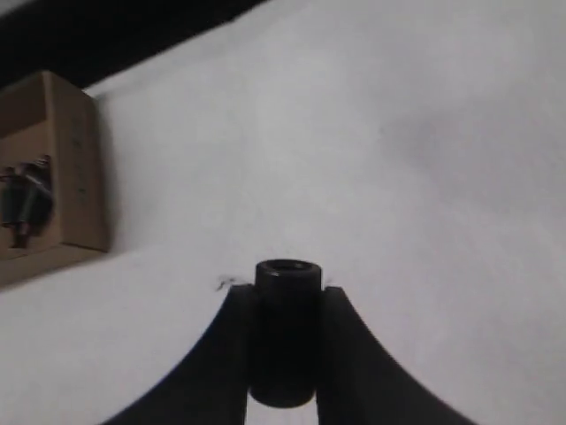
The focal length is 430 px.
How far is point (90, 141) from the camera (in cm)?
42.3
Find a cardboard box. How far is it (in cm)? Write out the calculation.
Position in the image: (48, 106)
Edge pixels: (54, 74), (54, 268)
Size in the image = 268 - 74 = 194 px
True size ≈ 17.9 cm
Distance = focal length · true size / size in the image = 430 · 17.9 / 194 = 39.7 cm
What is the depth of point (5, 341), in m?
0.411
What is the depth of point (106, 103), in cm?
44.6
